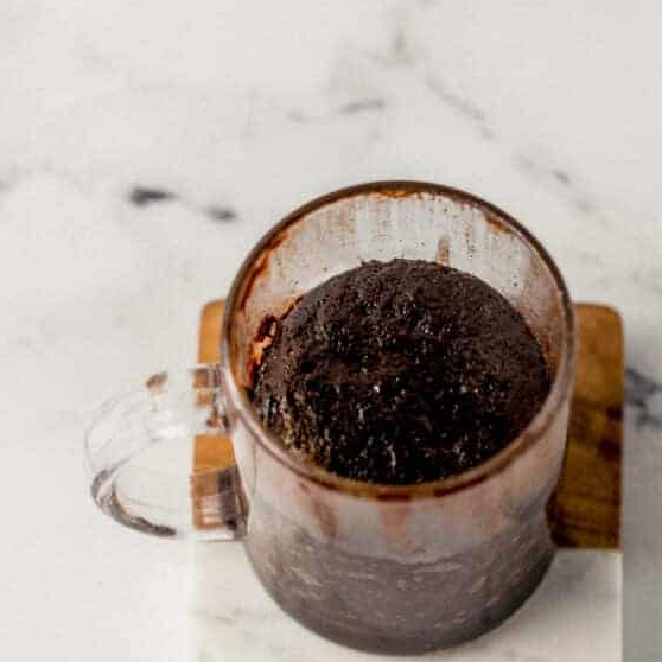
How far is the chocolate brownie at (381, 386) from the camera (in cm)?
73.9
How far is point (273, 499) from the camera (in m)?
0.755
